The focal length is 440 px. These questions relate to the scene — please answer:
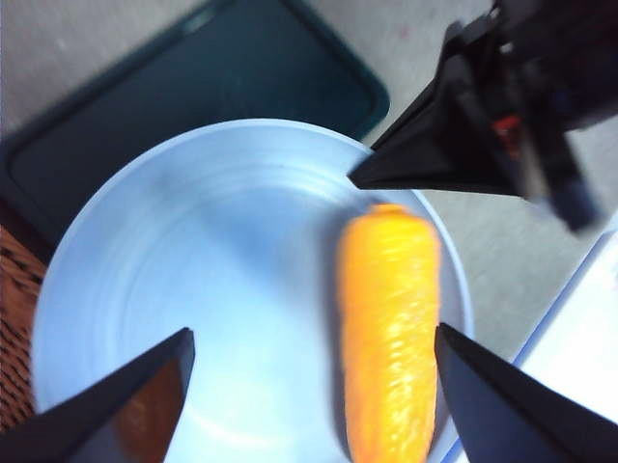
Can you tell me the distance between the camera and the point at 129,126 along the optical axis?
1.046 feet

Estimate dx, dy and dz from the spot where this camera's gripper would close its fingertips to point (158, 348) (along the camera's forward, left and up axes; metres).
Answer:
(-0.016, 0.039, 0.001)

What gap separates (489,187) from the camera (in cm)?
20.2

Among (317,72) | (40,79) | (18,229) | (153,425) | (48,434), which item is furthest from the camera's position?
(317,72)

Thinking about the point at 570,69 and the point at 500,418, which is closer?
the point at 500,418

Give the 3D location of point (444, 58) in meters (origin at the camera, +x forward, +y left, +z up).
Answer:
(0.209, -0.061, 0.083)

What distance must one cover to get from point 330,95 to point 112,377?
0.31 metres

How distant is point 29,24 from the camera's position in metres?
0.32

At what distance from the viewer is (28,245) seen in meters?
0.28

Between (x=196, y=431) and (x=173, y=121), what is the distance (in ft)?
0.71

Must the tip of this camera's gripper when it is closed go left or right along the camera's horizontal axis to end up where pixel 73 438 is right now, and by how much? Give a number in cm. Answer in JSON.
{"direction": "left", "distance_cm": 4.1}

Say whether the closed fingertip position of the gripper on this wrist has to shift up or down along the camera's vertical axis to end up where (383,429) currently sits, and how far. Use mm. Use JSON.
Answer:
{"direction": "down", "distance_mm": 66}

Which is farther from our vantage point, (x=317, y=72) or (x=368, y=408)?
(x=317, y=72)

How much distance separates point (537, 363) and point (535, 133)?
0.807 feet

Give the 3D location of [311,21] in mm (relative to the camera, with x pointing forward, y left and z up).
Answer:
(372, 4, 178)

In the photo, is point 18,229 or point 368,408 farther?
point 18,229

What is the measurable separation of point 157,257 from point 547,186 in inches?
7.66

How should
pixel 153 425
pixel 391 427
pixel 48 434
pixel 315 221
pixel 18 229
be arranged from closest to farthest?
pixel 48 434 < pixel 153 425 < pixel 391 427 < pixel 315 221 < pixel 18 229

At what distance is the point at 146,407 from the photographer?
94 millimetres

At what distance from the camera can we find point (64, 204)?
0.30 m

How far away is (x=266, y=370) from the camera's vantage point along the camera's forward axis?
233 millimetres

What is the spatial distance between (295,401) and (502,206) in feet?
0.83

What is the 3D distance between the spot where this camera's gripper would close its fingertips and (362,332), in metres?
0.10

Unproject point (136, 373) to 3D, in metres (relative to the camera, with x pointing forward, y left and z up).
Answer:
(0.094, 0.038, -0.030)

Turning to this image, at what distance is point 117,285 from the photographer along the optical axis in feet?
0.75

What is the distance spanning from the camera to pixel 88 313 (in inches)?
8.62

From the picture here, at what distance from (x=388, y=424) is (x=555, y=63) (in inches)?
6.74
